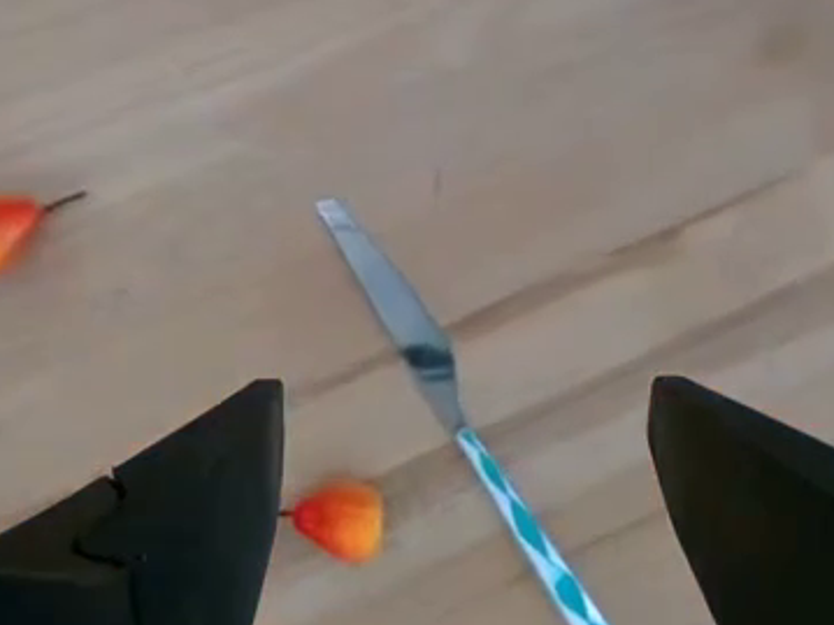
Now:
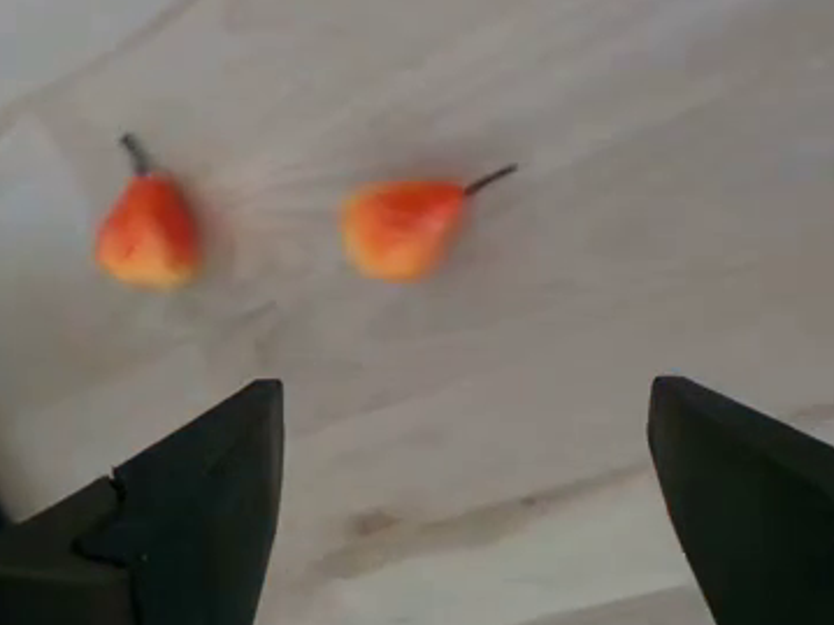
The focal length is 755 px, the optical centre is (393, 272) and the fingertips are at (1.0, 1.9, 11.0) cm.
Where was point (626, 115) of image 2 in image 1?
[167, 163]
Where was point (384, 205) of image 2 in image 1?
out of view
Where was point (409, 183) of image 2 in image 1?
out of view
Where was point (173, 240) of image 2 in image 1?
out of view
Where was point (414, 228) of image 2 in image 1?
out of view
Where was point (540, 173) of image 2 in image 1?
[103, 204]
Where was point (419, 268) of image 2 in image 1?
out of view
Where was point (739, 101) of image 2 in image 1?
[244, 160]
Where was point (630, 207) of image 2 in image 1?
[172, 233]
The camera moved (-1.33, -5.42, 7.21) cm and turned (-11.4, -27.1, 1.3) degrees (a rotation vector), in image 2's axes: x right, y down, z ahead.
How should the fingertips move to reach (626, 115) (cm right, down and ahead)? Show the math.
Same point in image 1: (167, 163)
Lens distortion: small
Corrected for the turn = (167, 163) rotated by (11.4, 27.1, -1.3) degrees = (527, 7)
Shift in y = 7 − 115 = -108 px
Pixels from centre = 7 − 272 = -265 px
Depth = (focal length × move down − pixels from centre × move ahead) / shift = (755 × (-5.42) − (-265) × 7.21) / (-108) = (-4092.1 − (-1910.65)) / (-108) = -2181.45 / (-108) = 20.2 cm
Right of the camera = (x − centre x) × depth / focal length = (626 − 393) × 20.2 / 755 = 6.2 cm
Down from the camera = (y − centre y) × depth / focal length = (115 − 272) × 20.2 / 755 = -4.2 cm
Offset = (right, down, depth) − fingertips = (6.2, -4.2, 20.2) − (1.0, 1.9, 11.0) = (5.2, -6.1, 9.2) cm
Between the fingers? no
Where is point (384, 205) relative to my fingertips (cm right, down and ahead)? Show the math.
Same point in image 1: out of view, so can't triangulate
Estimated depth ≈ 20.8 cm
Right of the camera = (x − centre x) × depth / focal length = (384 − 393) × 20.8 / 755 = -0.2 cm
Down from the camera = (y − centre y) × depth / focal length = (205 − 272) × 20.8 / 755 = -1.8 cm
Offset = (right, down, depth) − fingertips = (-0.2, -1.8, 20.8) − (1.0, 1.9, 11.0) = (-1.2, -3.7, 9.8) cm
Between the fingers? no
